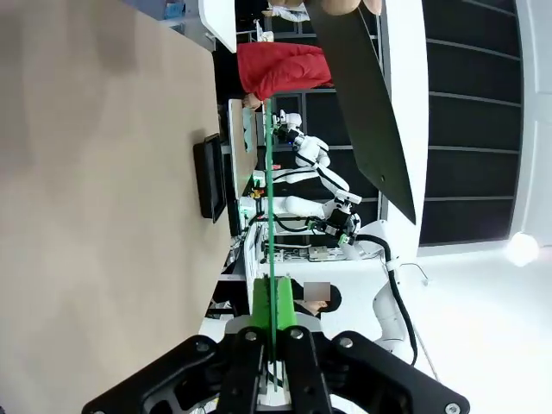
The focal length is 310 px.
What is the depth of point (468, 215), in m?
4.954
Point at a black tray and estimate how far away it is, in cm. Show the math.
Pixel: (210, 191)
Opposite edges: (206, 139), (216, 220)
Size in pixels = sqrt((216 - 206)**2 + (220 - 139)**2) = 82 px
Real size ~ 18.3 cm
Depth = focal length * real size / size in pixels = 310 * 18.3 / 82 = 69.2 cm
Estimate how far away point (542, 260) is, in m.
4.270
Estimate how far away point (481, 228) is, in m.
5.053
